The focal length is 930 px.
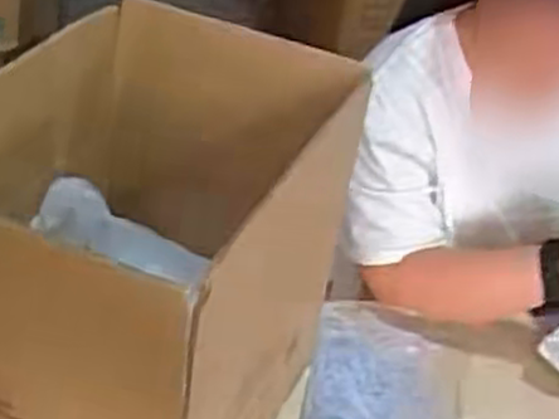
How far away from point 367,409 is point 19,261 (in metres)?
0.48

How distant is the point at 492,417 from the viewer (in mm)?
1066

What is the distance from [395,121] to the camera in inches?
39.60

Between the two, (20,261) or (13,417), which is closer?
(20,261)

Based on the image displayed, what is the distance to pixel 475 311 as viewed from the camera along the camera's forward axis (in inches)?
41.53

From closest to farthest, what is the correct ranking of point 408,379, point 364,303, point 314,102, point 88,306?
1. point 88,306
2. point 314,102
3. point 408,379
4. point 364,303

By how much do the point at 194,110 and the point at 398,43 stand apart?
0.35 m

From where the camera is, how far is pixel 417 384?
3.242ft

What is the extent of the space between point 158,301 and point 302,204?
0.25 m

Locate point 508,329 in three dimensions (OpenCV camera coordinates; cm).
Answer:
(25.0, 13.2, 104.5)

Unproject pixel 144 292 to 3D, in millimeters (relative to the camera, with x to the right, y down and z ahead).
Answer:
(-84, 51, 570)

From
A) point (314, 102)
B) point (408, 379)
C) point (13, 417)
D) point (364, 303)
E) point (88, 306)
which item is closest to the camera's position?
point (88, 306)

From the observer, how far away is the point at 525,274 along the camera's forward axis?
102.5cm

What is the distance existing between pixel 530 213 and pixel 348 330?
0.856ft

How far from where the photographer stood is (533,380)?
104.1cm

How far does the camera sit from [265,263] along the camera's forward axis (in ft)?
2.62

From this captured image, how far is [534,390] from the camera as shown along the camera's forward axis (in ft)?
3.43

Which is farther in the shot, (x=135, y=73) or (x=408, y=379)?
(x=408, y=379)

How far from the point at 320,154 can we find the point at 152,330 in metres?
0.24

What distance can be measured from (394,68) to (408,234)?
19.1cm

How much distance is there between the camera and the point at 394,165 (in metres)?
1.05

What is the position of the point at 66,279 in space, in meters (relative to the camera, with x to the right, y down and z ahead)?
(-0.138, 0.046, 0.594)

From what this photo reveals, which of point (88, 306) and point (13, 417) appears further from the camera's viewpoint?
point (13, 417)
